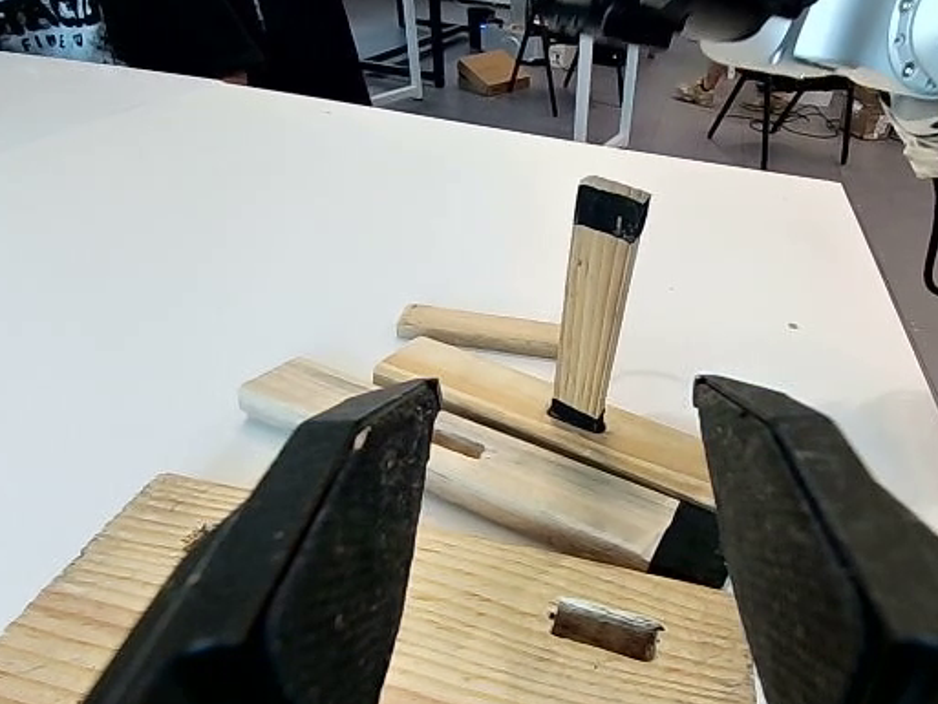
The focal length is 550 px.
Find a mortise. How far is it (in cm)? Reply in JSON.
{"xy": [629, 633], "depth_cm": 19.5}
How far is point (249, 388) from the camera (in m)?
0.277
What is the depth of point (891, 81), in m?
0.220
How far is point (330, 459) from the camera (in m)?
0.068
